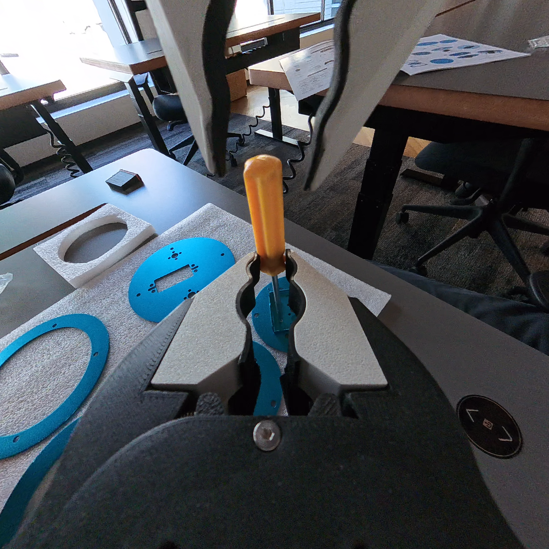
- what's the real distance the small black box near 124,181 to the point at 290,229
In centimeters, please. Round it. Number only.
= 33
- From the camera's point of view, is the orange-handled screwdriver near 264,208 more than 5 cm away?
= yes
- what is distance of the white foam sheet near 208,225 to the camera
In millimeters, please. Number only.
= 315
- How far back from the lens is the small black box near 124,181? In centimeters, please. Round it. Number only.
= 41
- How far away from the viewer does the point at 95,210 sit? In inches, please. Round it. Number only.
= 15
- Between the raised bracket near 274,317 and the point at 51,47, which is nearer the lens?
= raised bracket near 274,317
